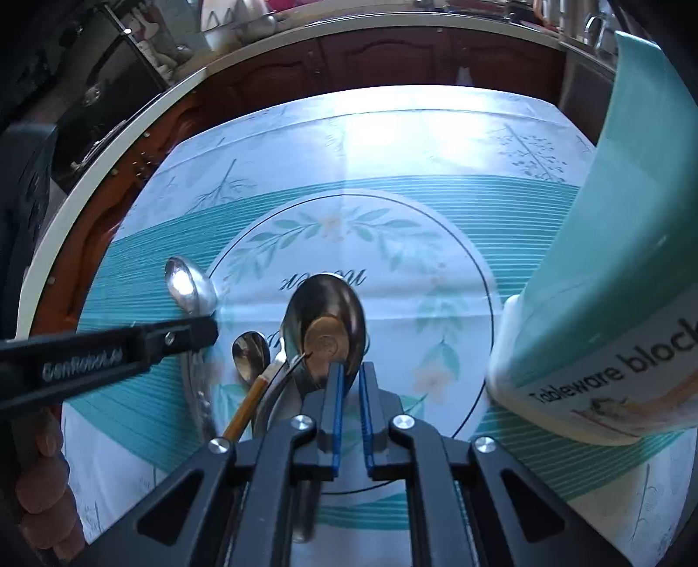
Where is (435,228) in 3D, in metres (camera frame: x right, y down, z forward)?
(0.057, -0.048, 0.166)

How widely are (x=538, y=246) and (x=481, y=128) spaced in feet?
0.530

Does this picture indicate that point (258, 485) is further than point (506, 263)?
No

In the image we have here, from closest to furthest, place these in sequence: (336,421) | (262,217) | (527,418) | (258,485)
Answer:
(258,485)
(336,421)
(527,418)
(262,217)

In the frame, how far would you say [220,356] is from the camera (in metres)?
0.154

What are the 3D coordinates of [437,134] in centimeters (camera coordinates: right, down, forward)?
(8.7, -16.6, 21.7)

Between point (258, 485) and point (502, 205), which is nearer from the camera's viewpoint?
point (258, 485)

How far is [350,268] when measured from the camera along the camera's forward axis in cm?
16.4

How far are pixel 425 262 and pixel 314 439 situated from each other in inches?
4.71

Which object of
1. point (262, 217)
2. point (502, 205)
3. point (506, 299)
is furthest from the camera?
point (262, 217)

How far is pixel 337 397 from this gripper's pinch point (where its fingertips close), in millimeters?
38

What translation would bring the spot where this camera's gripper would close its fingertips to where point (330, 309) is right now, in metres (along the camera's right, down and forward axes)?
(-0.010, -0.033, -0.001)

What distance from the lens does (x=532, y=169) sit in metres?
0.178

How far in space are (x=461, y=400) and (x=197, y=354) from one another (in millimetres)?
164

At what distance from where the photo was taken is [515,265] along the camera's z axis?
142mm

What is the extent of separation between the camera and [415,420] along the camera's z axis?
7.7 centimetres

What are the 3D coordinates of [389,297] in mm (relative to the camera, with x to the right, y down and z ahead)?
(23, -2, 150)

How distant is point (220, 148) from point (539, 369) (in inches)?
16.06

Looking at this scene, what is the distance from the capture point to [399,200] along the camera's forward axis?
182 mm

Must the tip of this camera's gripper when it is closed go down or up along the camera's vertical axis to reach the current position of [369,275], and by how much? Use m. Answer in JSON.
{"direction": "up", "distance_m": 0.052}

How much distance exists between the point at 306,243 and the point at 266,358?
85mm

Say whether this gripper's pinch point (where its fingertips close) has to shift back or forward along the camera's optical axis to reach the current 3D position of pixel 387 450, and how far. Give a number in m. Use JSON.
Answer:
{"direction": "back", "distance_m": 0.060}

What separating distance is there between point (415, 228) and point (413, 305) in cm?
5.7

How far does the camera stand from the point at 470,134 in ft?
0.694

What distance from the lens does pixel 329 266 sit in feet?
0.549

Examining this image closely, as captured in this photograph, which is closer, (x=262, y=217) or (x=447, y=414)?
(x=447, y=414)

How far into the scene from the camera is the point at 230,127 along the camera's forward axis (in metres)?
0.329
